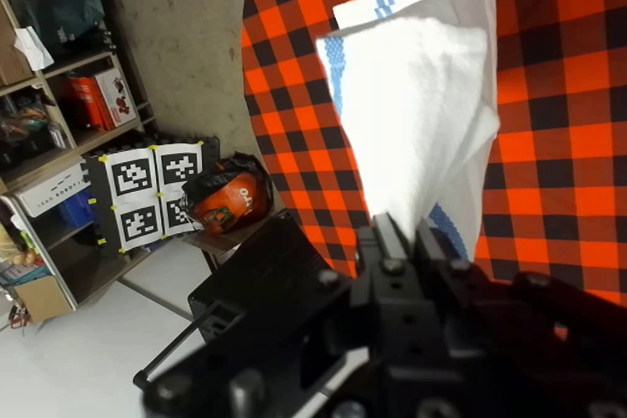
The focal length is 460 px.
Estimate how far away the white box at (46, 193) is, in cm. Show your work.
Physical size ≈ 26.8 cm
Edges: (21, 205), (83, 176)
Size in pixels = √((83 − 21)² + (205 − 176)²) = 68 px
Depth = focal length × physical size ÷ size in pixels = 460 × 26.8 ÷ 68 = 181.3 cm
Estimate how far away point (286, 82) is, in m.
0.759
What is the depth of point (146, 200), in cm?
218.6
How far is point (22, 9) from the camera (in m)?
1.706
